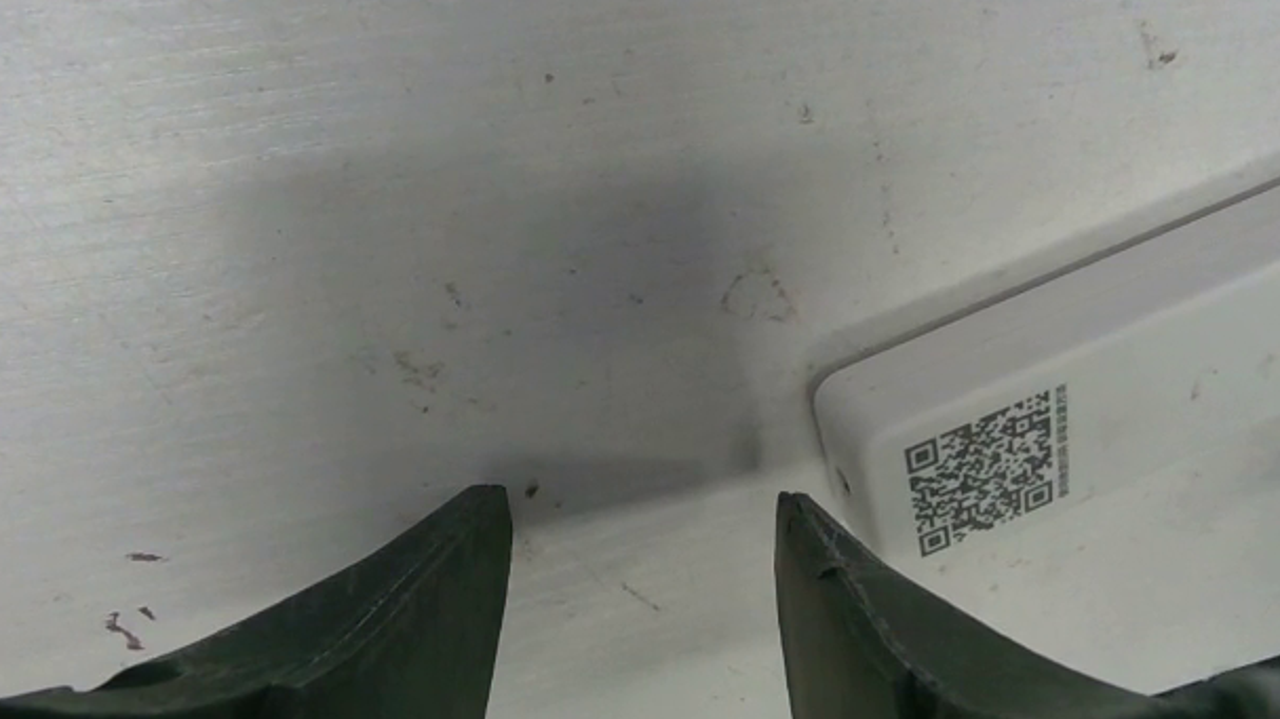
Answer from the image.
How wide must the gripper open to fit around the QR code label near [990, 469]? I'd say 2.8 centimetres.
